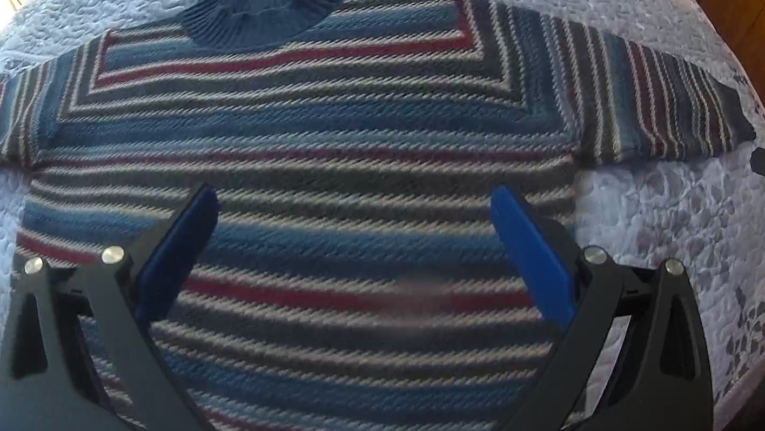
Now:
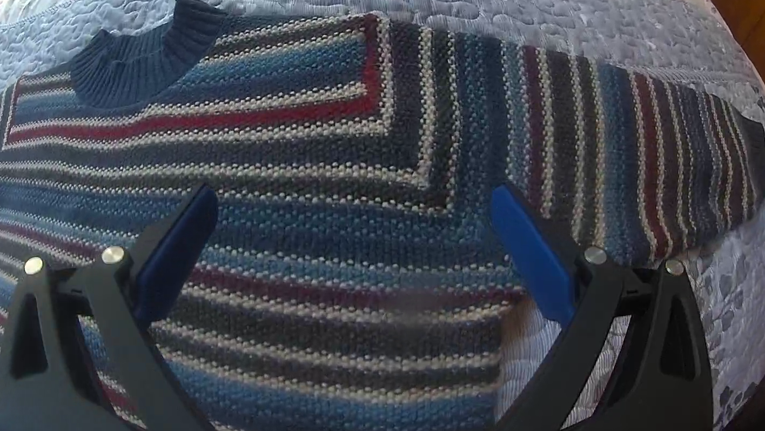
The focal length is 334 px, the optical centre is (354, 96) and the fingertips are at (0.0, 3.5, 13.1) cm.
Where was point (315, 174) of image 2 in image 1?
[432, 82]
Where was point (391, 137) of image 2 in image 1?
[484, 61]
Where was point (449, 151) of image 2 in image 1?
[519, 72]
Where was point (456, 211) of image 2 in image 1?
[528, 106]
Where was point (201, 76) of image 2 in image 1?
[336, 23]
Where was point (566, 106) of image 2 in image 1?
[584, 55]
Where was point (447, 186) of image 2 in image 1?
[521, 91]
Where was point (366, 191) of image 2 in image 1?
[472, 91]
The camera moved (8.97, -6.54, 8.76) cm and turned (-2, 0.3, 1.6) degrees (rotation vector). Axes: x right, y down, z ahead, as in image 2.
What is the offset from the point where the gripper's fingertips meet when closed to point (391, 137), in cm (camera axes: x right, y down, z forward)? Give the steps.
Same point in image 1: (484, 61)
Lens distortion: small
With the camera's turn undone = (484, 61) rotated by (2, -0.3, -1.6) degrees = (481, 46)
Shift in y = 46 − 137 = -91 px
Pixels from centre = 46 − 96 = -50 px
Depth = (focal length × move down − pixels from centre × move ahead) / shift = (334 × (-6.54) − (-50) × 8.76) / (-91) = (-2184.36 − (-438)) / (-91) = -1746.36 / (-91) = 19.2 cm
Right of the camera = (x − centre x) × depth / focal length = (391 − 354) × 19.2 / 334 = 2.1 cm
Down from the camera = (y − centre y) × depth / focal length = (137 − 96) × 19.2 / 334 = 2.4 cm
Offset = (right, down, depth) − fingertips = (2.1, 2.4, 19.2) − (0.0, 3.5, 13.1) = (2.1, -1.1, 6.1) cm
Between the fingers? no
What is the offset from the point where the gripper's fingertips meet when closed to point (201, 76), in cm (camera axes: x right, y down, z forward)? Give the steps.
Same point in image 1: (336, 23)
Lens distortion: too large to triangulate
Depth by eye ≈ 22.2 cm
Right of the camera ≈ -11.1 cm
Down from the camera ≈ -1.4 cm
Offset = (right, down, depth) − fingertips = (-11.1, -1.4, 22.2) − (0.0, 3.5, 13.1) = (-11.1, -4.9, 9.1) cm
Between the fingers? no
